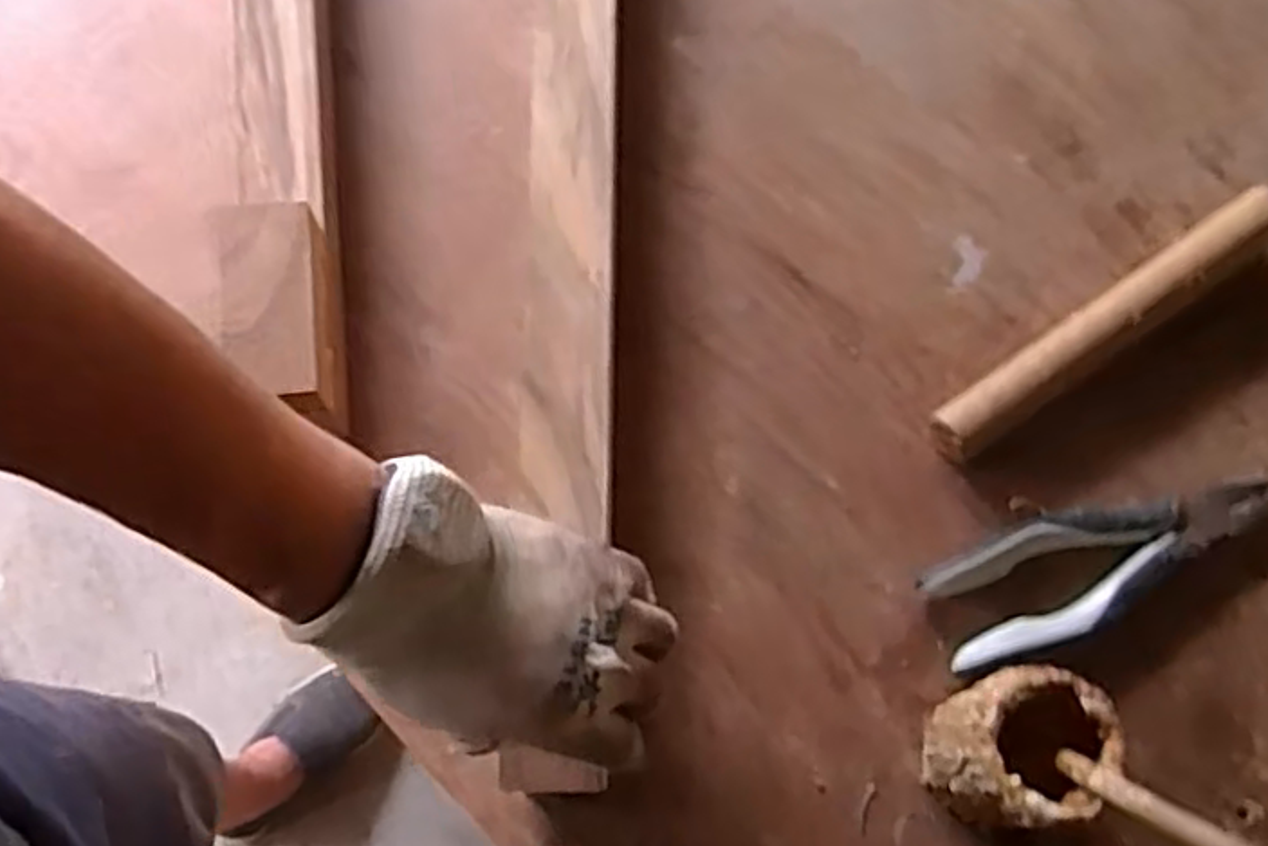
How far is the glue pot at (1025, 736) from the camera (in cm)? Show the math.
Edge pixels: (920, 751), (1126, 751)
Real size: about 9.5 cm
Size in pixels = 1126 - 920 = 206 px
Focal length: about 1080 px
Depth = focal length * real size / size in pixels = 1080 * 9.5 / 206 = 49.8 cm
